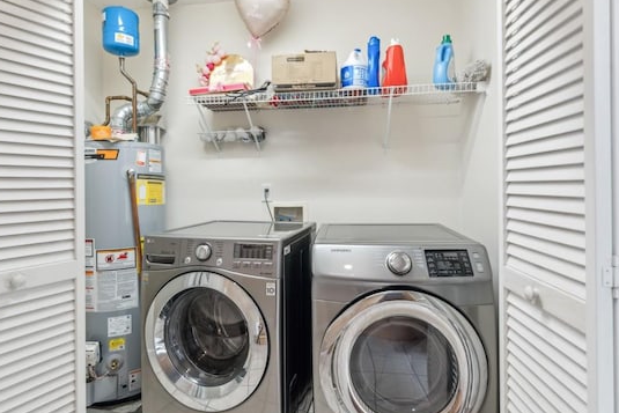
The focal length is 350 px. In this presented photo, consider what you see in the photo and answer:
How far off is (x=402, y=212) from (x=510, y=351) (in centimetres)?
126

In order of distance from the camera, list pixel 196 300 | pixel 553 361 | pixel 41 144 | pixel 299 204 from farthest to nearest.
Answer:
pixel 299 204 > pixel 196 300 > pixel 41 144 > pixel 553 361

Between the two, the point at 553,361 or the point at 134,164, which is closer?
the point at 553,361

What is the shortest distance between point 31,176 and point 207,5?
1.90m

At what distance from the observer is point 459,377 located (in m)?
1.40

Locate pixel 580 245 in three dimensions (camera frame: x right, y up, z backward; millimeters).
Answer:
(589, -85, -786)

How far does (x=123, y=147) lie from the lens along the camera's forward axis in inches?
76.4

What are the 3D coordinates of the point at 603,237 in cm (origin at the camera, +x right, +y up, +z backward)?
(58, -6, -72)

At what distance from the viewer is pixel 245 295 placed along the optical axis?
1.50m

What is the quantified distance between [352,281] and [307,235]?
620 mm

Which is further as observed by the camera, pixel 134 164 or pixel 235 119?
pixel 235 119

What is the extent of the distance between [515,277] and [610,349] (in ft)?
1.13

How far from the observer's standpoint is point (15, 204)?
3.33ft

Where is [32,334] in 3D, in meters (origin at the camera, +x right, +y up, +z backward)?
(-0.85, -0.39, -1.06)

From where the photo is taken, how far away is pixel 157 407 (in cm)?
163

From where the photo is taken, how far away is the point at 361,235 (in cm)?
170

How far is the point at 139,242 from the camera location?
78.2 inches

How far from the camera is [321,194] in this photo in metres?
2.37

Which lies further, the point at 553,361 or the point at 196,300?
the point at 196,300

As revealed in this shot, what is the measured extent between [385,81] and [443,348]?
55.3 inches

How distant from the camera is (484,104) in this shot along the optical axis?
186 cm

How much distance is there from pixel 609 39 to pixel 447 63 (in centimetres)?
137

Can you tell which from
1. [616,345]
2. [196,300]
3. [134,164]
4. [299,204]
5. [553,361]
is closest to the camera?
[616,345]
